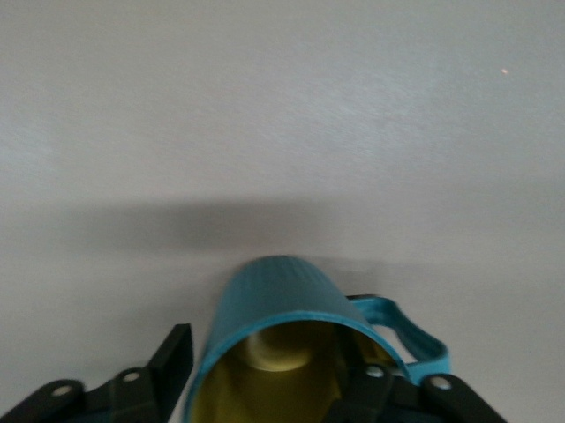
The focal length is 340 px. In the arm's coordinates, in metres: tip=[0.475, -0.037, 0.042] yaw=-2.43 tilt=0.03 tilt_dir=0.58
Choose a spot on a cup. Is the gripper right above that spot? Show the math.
Cup: at (282, 300)
Going straight down, the gripper lands at: (268, 302)
Gap right in the image: about 0.011 m
Gap up in the image: about 0.027 m
Image right, in the arm's axes = (cos(yaw), sin(yaw)) = (cos(-2.43), sin(-2.43)) = (-0.757, -0.653)
Image up, in the arm's axes = (-sin(yaw), cos(yaw)) = (0.653, -0.757)
Move = gap right * image right + gap up * image up = 0.011 * (-0.757, -0.653) + 0.027 * (0.653, -0.757) = (0.009, -0.028) m
New position = tip + move = (0.475, -0.037) + (0.009, -0.028) = (0.484, -0.065) m
Length of the move = sqrt(0.009^2 + (-0.028)^2) = 0.029 m
Lined up (within 0.02 m)? 0.029 >= 0.02, so no
